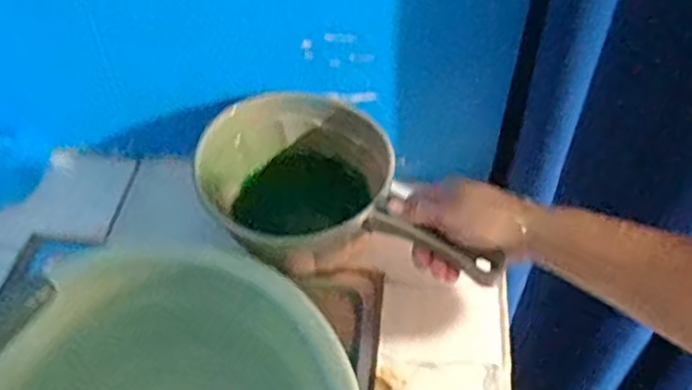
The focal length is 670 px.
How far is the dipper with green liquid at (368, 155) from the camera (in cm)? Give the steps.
Edge pixels: (202, 201), (505, 256)
Real span ≈ 28.8 cm
Span in pixels = √((505 - 202)² + (256 - 201)²) = 308 px
Depth = focal length × real span / span in pixels = 670 × 28.8 / 308 = 62.6 cm
